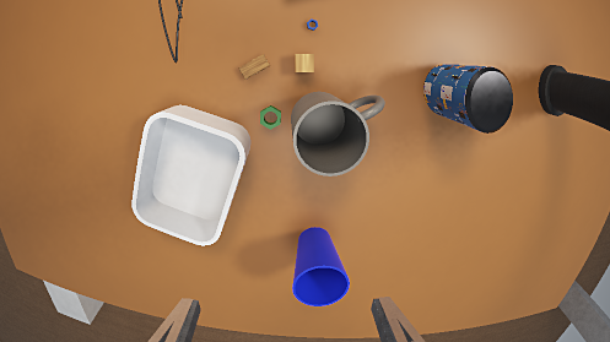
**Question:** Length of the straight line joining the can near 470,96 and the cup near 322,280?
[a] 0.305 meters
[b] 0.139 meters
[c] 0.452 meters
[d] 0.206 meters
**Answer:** a

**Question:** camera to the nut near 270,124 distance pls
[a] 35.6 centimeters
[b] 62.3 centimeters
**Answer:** a

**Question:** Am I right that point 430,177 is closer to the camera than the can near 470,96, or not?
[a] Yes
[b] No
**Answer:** b

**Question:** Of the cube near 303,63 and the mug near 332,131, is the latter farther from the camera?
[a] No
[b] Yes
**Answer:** b

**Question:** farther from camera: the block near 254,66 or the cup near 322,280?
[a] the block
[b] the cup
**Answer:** b

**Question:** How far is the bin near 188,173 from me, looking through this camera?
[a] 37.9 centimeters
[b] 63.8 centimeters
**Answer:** a

